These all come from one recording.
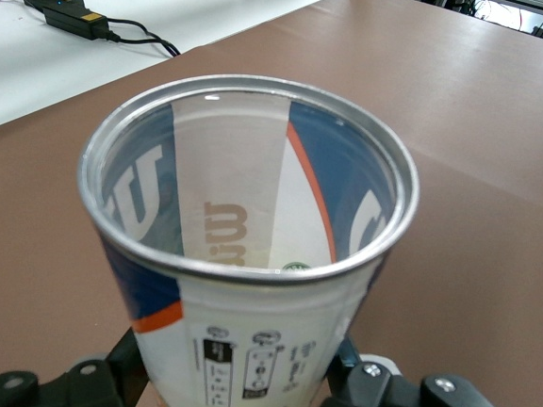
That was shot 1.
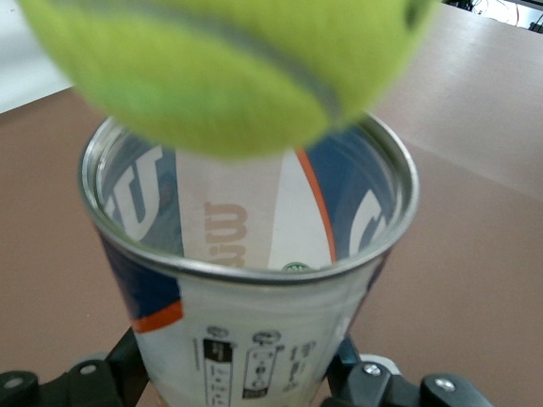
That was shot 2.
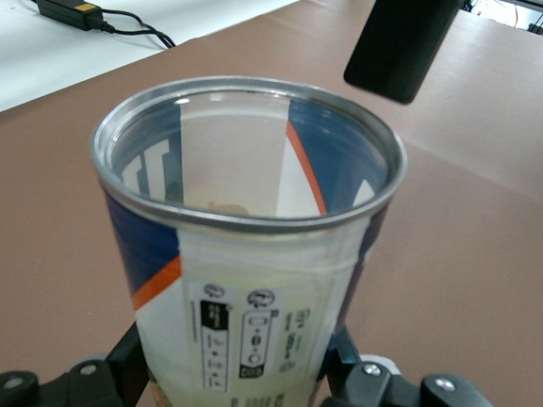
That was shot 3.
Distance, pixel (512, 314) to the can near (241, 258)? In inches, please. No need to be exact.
About 13 inches
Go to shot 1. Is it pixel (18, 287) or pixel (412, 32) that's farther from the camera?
Pixel (412, 32)
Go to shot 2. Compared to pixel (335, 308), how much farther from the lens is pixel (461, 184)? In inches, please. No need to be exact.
About 14 inches
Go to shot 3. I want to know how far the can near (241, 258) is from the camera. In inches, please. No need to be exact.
About 3 inches
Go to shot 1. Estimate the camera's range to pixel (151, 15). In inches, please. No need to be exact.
About 29 inches
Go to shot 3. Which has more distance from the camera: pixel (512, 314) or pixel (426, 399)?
Pixel (512, 314)
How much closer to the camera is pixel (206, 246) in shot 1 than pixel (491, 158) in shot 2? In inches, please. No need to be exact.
13 inches
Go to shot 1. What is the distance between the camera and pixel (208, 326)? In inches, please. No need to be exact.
About 3 inches
